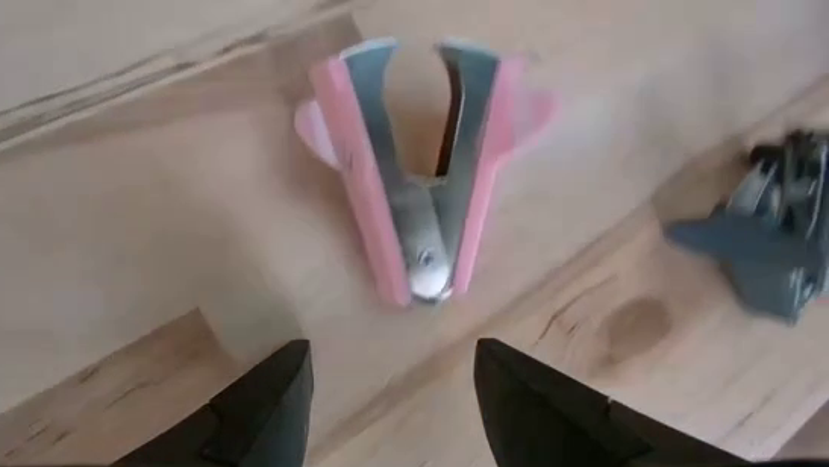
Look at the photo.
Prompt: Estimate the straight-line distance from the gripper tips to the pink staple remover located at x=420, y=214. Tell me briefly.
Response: 32 millimetres, roughly.

